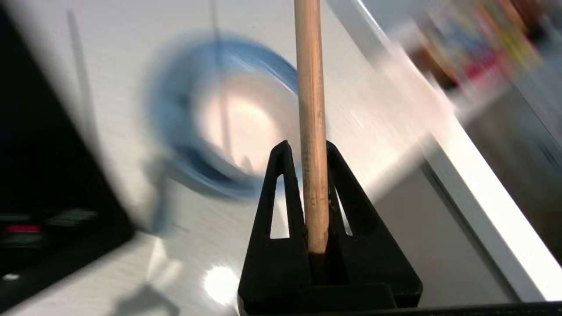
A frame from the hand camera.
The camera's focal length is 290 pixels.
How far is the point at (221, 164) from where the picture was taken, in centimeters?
28.8 centimeters.
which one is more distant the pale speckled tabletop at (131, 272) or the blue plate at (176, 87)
The blue plate.
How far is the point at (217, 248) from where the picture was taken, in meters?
0.263 meters.
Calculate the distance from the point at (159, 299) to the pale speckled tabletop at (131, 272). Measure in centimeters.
3.2 centimeters.
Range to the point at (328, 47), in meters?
0.400 meters.
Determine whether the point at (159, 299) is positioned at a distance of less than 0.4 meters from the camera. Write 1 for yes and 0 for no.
1
